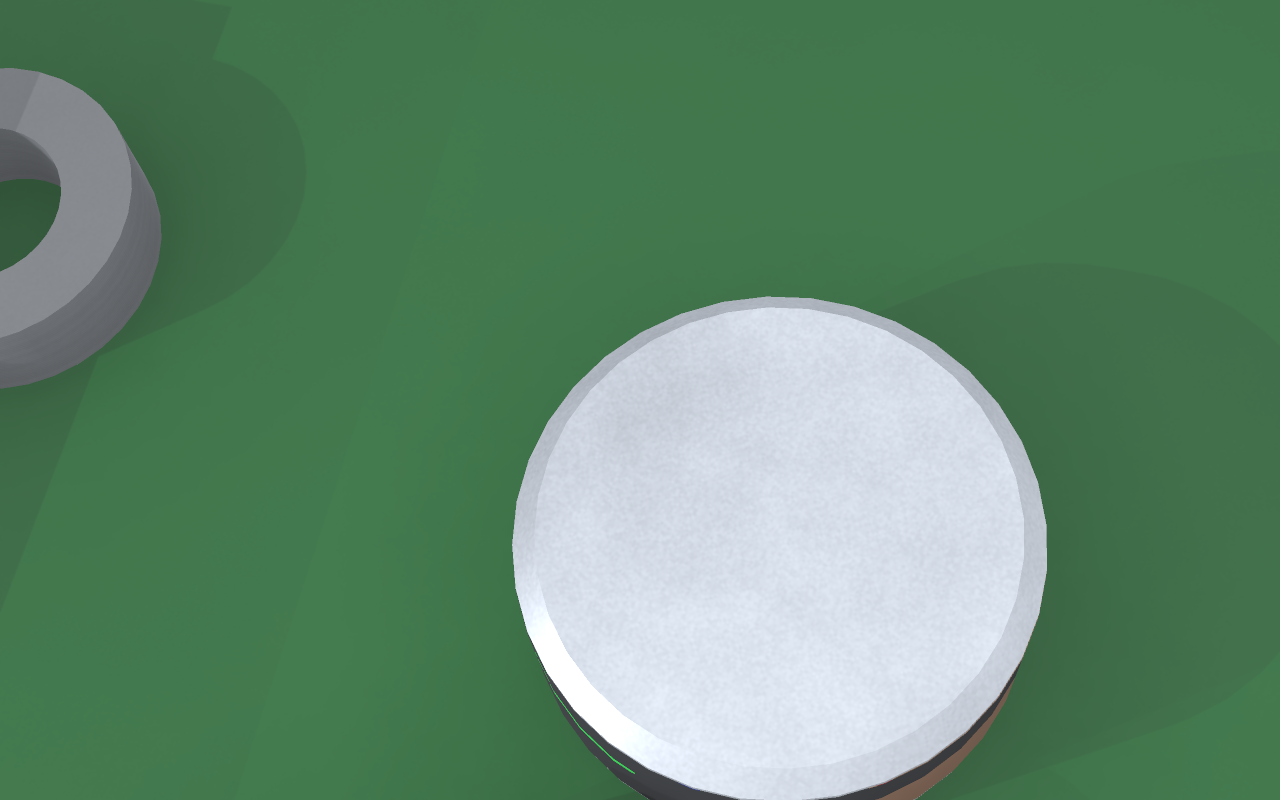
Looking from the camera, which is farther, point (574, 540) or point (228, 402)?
point (228, 402)

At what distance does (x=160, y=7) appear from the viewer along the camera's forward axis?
40.2 centimetres

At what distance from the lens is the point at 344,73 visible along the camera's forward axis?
1.287 feet

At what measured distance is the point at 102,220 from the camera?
1.182ft

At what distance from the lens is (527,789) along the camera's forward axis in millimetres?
332

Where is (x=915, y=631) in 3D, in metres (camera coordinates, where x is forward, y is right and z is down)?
(0.303, 0.042, 0.035)

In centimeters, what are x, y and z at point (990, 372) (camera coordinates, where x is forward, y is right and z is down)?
(35.7, 6.3, -0.5)

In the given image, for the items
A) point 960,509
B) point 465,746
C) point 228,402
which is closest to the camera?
point 960,509

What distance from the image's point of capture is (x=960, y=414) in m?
0.32

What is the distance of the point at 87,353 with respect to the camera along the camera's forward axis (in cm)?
37.0

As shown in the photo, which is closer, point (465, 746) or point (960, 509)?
point (960, 509)

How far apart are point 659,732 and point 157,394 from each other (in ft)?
0.41

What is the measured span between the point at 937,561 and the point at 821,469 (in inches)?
0.93

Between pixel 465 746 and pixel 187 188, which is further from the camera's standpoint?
pixel 187 188

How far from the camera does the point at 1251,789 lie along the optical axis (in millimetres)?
325

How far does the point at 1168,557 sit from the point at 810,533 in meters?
0.07

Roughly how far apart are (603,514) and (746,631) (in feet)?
0.10

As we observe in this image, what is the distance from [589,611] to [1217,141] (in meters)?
0.16

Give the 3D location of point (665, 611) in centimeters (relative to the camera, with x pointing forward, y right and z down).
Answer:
(30.7, 0.4, 3.3)

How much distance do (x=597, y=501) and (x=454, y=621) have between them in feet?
0.15

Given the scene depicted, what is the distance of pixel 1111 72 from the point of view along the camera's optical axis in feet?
1.25

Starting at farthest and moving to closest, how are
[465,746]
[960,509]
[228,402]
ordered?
[228,402]
[465,746]
[960,509]

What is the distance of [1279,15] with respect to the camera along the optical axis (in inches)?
15.10
